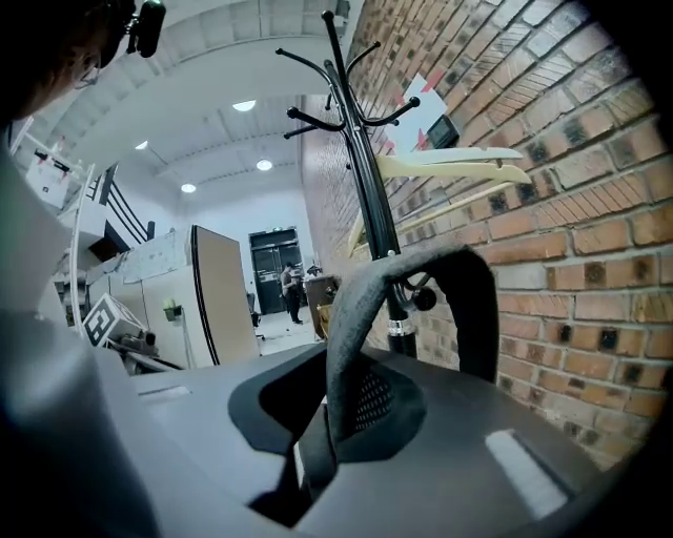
Please tell me the depth of pixel (445, 181) as seen from the camera. Roughly is fine.
39 cm from the camera.

What's the depth of pixel (237, 232) in this frame? Roughly is fine.
525 cm from the camera.

Quick one: pixel (392, 145) or pixel (232, 174), which is farther out from the camera?
Pixel (232, 174) is the farther one.

Pixel (445, 181) and pixel (287, 241): distance? Roughly is fine.
573 cm

